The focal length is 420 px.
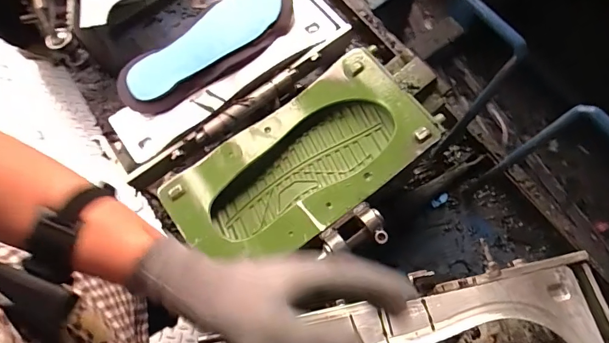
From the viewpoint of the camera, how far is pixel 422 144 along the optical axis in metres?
0.53

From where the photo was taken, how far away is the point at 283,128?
0.56 meters

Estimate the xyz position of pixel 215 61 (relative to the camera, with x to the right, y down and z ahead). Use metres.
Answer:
(-0.118, -0.145, 0.555)

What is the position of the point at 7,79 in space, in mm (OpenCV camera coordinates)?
(-1136, -350, 1594)

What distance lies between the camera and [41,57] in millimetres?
1530

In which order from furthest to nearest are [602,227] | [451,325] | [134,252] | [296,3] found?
[602,227], [296,3], [451,325], [134,252]

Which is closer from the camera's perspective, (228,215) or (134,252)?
(134,252)

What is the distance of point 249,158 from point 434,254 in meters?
0.33

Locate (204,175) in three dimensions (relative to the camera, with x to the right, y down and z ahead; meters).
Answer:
(-0.128, 0.005, 0.537)

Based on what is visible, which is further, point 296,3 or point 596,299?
point 296,3

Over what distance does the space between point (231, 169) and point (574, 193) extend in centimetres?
126.8

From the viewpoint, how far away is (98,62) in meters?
0.74

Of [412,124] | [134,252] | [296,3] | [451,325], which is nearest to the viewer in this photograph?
[134,252]

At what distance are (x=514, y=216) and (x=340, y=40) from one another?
0.38 metres

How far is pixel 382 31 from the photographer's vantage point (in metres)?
0.77

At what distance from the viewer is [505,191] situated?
2.198ft

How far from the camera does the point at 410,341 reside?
1.541 ft

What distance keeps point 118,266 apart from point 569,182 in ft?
4.71

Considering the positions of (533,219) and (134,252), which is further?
(533,219)

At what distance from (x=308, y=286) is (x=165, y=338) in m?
1.10

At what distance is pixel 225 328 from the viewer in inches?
12.02

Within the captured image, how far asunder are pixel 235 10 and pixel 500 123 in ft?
3.68

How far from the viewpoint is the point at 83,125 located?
1.52m
